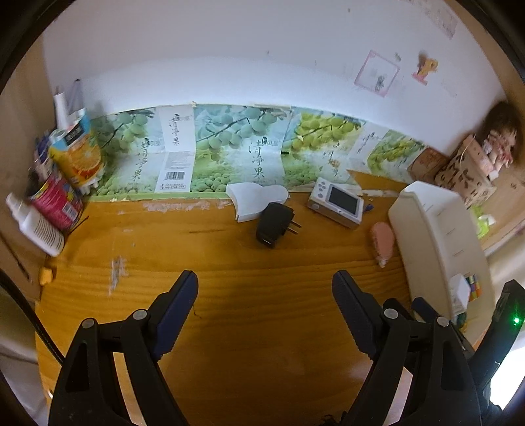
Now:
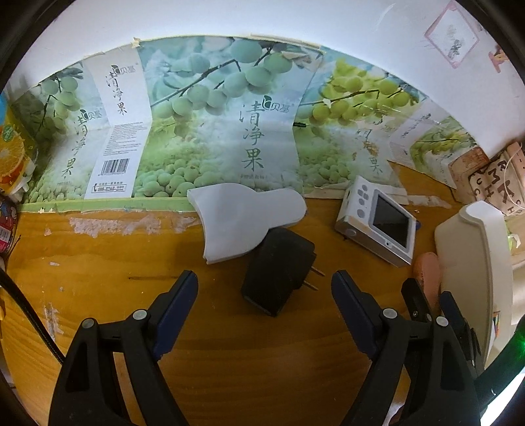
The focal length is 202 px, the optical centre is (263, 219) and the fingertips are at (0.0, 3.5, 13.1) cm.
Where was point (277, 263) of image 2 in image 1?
[273, 216]
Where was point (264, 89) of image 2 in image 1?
[262, 133]
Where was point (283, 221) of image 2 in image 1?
[276, 200]
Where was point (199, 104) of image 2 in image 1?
[225, 142]
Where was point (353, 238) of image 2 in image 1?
[318, 211]
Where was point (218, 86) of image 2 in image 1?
[237, 132]
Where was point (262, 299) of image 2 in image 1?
[267, 233]
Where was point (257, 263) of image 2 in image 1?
[263, 217]
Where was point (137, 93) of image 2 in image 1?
[188, 133]
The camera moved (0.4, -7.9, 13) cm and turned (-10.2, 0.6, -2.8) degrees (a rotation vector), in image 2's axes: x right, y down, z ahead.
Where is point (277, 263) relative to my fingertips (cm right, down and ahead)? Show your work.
Same point in image 1: (273, 216)
Lens distortion: small
Corrected for the turn = (273, 216) rotated by (10.2, -0.6, 2.8) degrees = (272, 180)
Disparity in y = 180 − 263 = -83 px
Pixels from centre = 180 − 219 = -39 px
Depth = (focal length × move down − pixels from centre × move ahead) ÷ disparity = (202 × (-7.9) − (-39) × 13) ÷ (-83) = (-1595.8 − (-507)) ÷ (-83) = -1088.8 ÷ (-83) = 13.1 cm
Right of the camera = (x − centre x) × depth ÷ focal length = (277 − 263) × 13.1 ÷ 202 = 0.9 cm
Down from the camera = (y − centre y) × depth ÷ focal length = (263 − 219) × 13.1 ÷ 202 = 2.9 cm
Offset = (right, down, depth) − fingertips = (0.9, 2.9, 13.1) − (0.0, 3.5, 13.1) = (0.9, -0.6, 0.0) cm
Is that point where the fingertips would close? yes
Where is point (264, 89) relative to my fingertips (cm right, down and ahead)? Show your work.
Same point in image 1: (262, 133)
Lens distortion: too large to triangulate
Depth ≈ 16.7 cm
Right of the camera ≈ 0.2 cm
Down from the camera ≈ -12.6 cm
Offset = (right, down, depth) − fingertips = (0.2, -12.6, 16.7) − (0.0, 3.5, 13.1) = (0.2, -16.1, 3.6) cm
Is that point where the fingertips would close? no
